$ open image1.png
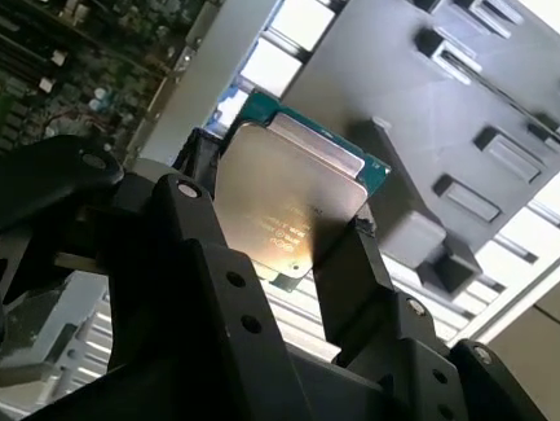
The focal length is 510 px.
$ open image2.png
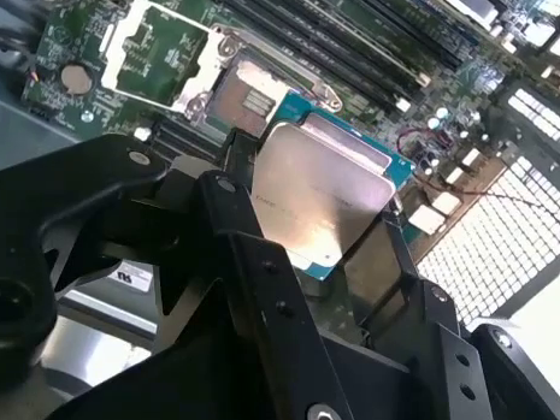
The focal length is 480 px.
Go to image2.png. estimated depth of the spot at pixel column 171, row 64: 327mm
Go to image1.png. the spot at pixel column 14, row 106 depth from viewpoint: 341mm
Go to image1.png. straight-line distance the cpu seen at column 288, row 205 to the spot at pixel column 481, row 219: 323mm
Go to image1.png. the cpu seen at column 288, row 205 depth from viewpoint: 143mm
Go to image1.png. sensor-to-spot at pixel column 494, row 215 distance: 421mm
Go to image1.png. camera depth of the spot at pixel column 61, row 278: 97mm
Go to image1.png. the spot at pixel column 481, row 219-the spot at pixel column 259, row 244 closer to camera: the spot at pixel column 259, row 244
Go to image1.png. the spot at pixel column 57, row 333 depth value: 276mm
